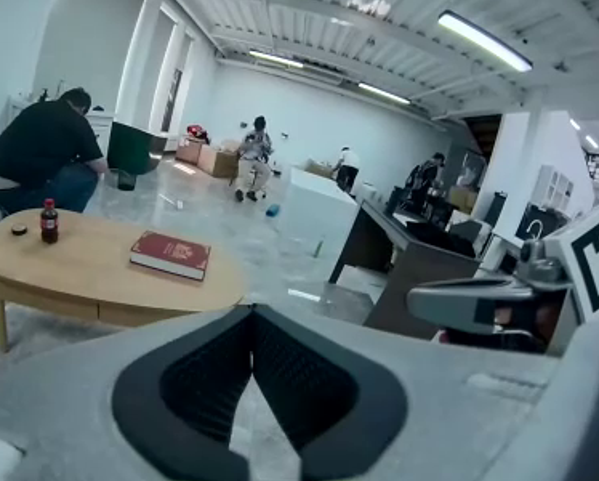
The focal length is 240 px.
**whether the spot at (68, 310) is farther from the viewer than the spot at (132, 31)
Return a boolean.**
false

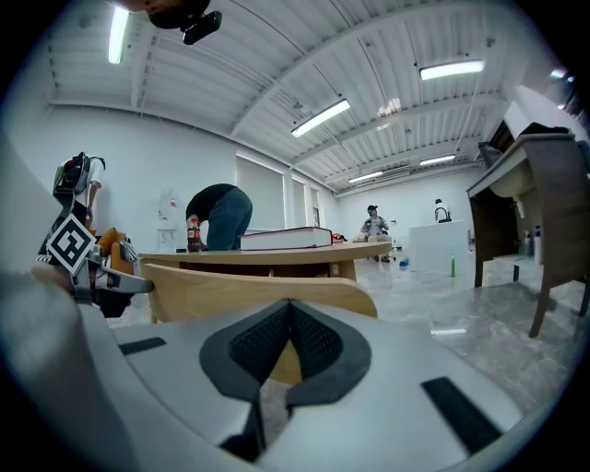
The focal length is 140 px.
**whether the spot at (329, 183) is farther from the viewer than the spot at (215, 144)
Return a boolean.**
true

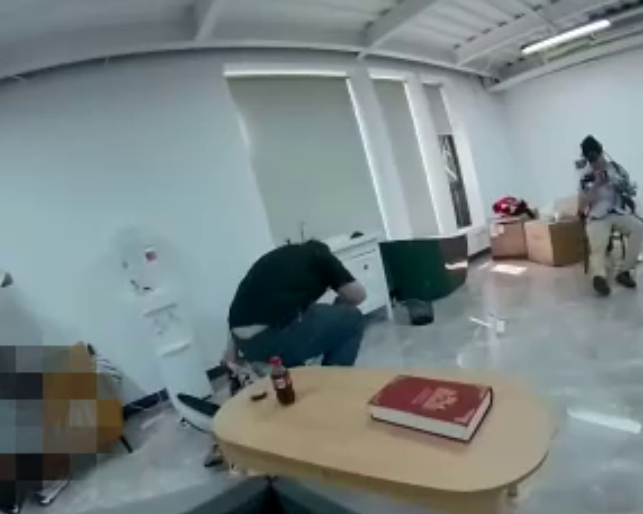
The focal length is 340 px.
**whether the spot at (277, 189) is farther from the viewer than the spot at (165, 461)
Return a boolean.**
true

